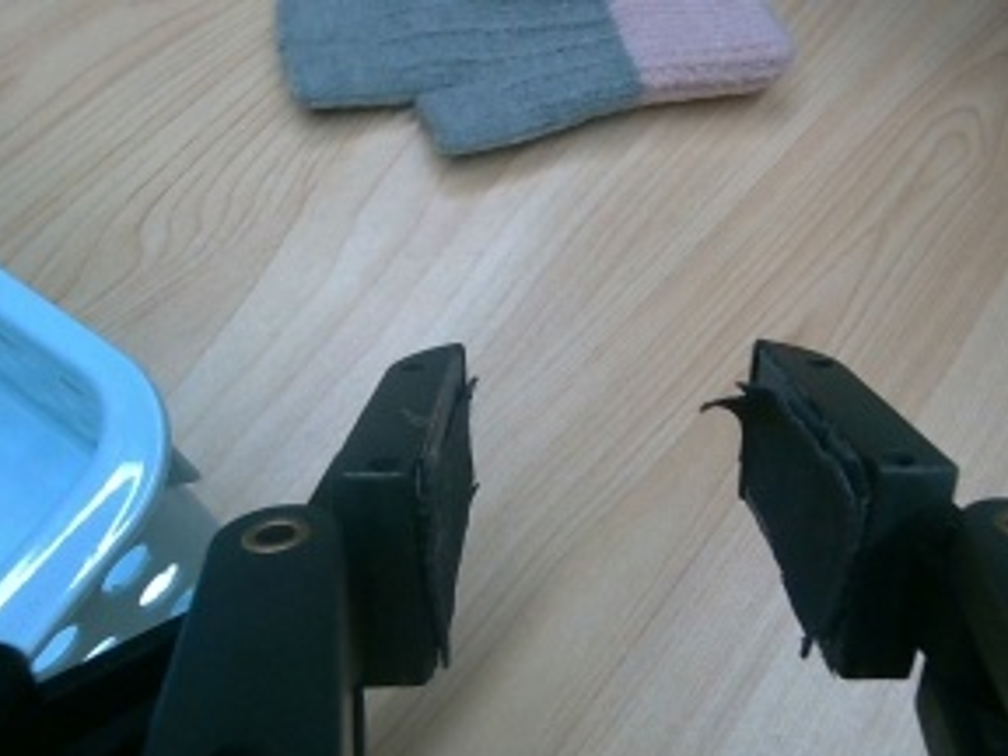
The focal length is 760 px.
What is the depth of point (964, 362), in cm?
21.5
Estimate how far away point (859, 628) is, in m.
0.08
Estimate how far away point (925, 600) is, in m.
0.08
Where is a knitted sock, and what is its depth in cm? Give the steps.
Pixel: (512, 68)
Edge pixels: (292, 77), (771, 77)
Size in pixels = 771 - 292 = 479 px
Physical size ≈ 14.9 cm
Distance from the camera = focal length × physical size / size in pixels = 760 × 14.9 / 479 = 23.6 cm
